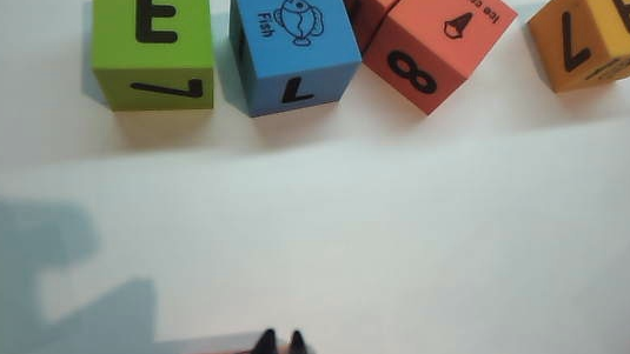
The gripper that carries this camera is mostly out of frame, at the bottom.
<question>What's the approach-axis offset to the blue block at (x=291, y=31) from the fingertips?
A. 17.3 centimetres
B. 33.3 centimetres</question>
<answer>A.</answer>
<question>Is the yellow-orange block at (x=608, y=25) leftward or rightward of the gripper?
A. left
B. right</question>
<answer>B.</answer>
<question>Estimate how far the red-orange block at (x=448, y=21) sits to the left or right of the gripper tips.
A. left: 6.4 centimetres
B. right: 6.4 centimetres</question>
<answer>B.</answer>
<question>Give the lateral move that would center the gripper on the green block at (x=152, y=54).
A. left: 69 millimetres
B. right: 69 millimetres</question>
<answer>A.</answer>
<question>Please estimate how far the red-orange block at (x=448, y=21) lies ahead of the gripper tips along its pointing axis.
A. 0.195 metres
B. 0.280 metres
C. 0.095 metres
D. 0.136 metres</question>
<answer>A.</answer>
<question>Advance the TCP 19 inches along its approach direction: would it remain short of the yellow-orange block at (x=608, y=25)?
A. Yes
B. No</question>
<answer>B.</answer>
